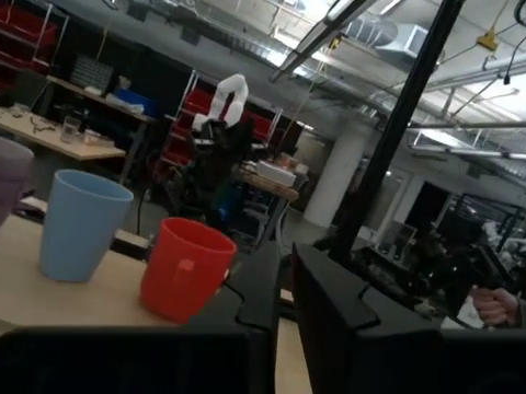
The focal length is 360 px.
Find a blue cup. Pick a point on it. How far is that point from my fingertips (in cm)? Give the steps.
Where the fingertips would meet: at (292, 262), depth ~ 11.0 cm
Blue cup: at (89, 200), depth ~ 33.9 cm
Forward = object depth - fingertip depth = 33.9 - 11.0 = 22.9 cm
Right of the fingertips ~ -17.3 cm
Down from the fingertips ~ -1.9 cm
Distance = sqrt(forward**2 + right**2 + down**2) = sqrt(22.9**2 + (-17.3)**2 + (-1.9)**2) = 28.8 cm
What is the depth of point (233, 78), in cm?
256.6
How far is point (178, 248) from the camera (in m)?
0.359
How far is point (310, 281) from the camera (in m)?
0.084
